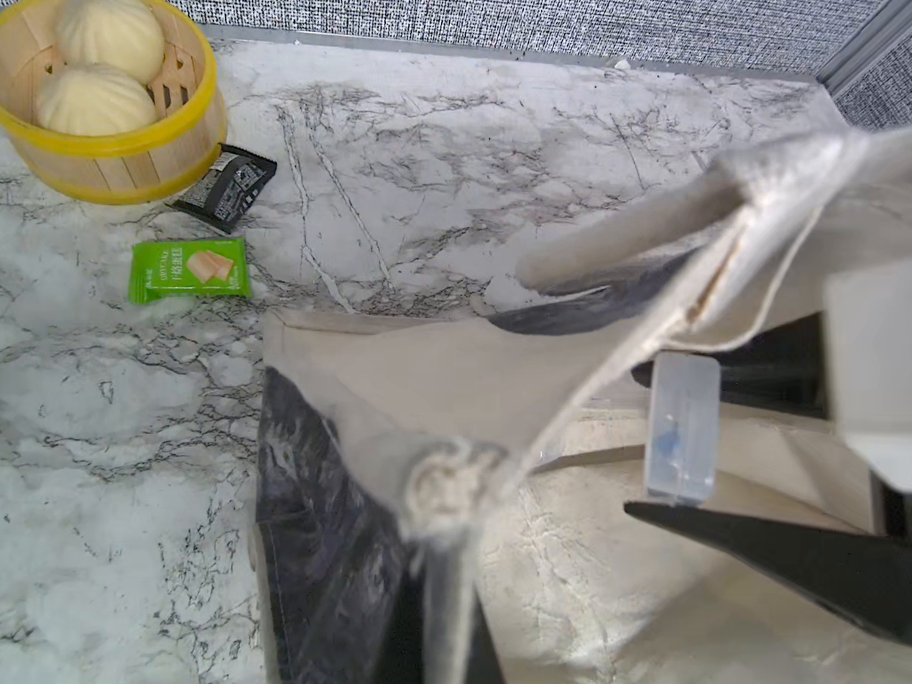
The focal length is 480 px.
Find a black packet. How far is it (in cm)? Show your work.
Location: (218, 200)
Edges: (198, 217), (248, 150)
Apparent size = sqrt((248 - 198)^2 + (217 - 150)^2) = 84 px
True size ≈ 6.8 cm
Distance = focal length * true size / apparent size = 480 * 6.8 / 84 = 38.9 cm
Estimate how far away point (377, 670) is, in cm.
6.4
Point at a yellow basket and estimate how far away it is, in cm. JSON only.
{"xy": [132, 167], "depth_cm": 35.9}
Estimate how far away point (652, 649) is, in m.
0.242
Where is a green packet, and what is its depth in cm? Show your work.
Location: (171, 266)
Edges: (186, 241), (189, 295)
Apparent size = sqrt((189 - 186)^2 + (295 - 241)^2) = 54 px
True size ≈ 4.1 cm
Distance = focal length * true size / apparent size = 480 * 4.1 / 54 = 36.4 cm
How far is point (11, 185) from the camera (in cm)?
37.2
